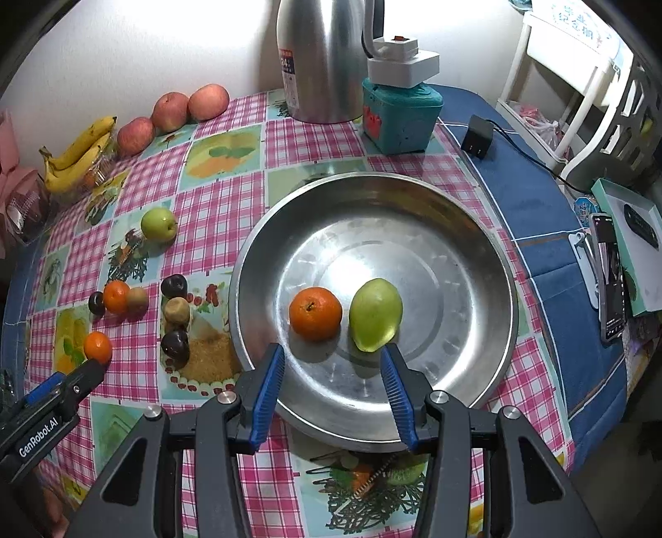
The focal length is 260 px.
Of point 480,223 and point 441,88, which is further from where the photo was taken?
point 441,88

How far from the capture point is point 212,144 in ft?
1.017

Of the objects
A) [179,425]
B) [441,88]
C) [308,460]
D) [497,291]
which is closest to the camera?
[179,425]

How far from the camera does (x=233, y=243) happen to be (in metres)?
0.236

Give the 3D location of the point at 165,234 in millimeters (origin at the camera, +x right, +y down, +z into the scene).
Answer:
(-172, -39, 222)

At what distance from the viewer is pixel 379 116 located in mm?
246

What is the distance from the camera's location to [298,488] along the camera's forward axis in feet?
0.434

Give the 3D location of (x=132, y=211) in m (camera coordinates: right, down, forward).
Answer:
(-0.273, -0.084, 0.267)

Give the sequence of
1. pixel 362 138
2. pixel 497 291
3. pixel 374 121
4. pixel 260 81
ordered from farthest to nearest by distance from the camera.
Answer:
pixel 260 81 → pixel 362 138 → pixel 374 121 → pixel 497 291

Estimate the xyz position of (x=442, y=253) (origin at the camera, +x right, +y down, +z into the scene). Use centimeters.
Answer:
(10.5, -1.6, 22.3)

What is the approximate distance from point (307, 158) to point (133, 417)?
0.342 meters

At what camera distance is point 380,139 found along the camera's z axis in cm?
27.3

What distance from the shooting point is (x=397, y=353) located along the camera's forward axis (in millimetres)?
104

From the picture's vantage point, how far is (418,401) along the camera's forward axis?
0.236 ft

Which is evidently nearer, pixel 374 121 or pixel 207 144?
pixel 374 121

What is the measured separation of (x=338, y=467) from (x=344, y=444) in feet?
0.113

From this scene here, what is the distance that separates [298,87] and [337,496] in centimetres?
43.4

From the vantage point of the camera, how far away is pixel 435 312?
0.657 ft

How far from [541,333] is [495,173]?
0.216 metres

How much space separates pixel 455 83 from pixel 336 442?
0.647m

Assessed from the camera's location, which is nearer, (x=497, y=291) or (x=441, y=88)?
(x=497, y=291)

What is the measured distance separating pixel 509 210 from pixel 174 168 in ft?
1.462

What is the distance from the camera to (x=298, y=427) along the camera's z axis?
13.8 cm
